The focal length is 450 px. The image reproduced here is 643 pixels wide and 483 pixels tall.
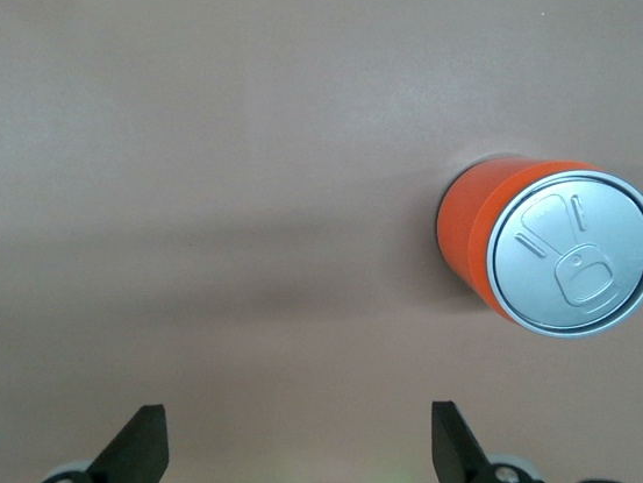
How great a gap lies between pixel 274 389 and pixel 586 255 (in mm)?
475

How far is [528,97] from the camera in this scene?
0.591 metres

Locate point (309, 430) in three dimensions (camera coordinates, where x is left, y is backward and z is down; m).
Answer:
(0.018, -0.704, 0.297)

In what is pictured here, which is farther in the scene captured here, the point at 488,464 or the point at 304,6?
the point at 304,6

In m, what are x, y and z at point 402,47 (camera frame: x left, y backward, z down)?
(-0.107, -0.589, -0.255)

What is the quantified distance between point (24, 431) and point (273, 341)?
0.447 m

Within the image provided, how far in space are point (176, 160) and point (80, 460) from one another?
20.65 inches

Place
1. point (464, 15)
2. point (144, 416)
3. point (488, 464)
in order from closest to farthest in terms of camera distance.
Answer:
point (488, 464)
point (144, 416)
point (464, 15)

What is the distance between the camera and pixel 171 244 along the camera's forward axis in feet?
2.164

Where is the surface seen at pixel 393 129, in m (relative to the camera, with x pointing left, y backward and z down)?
(-0.098, -0.610, -0.151)

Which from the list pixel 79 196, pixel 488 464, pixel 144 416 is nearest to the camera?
pixel 488 464

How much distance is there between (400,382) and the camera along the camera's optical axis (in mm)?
680

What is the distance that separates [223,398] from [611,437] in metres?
0.601

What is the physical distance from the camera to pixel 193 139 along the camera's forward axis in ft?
2.062

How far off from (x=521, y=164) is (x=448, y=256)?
158 millimetres

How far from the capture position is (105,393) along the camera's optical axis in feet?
2.340

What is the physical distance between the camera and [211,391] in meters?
0.701

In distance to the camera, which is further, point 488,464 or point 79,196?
point 79,196

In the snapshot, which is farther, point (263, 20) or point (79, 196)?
point (79, 196)

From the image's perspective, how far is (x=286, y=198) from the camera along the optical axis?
637 mm

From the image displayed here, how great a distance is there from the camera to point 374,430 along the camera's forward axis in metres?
0.698

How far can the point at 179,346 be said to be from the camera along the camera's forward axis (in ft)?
2.263

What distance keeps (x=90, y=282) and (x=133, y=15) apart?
15.06 inches
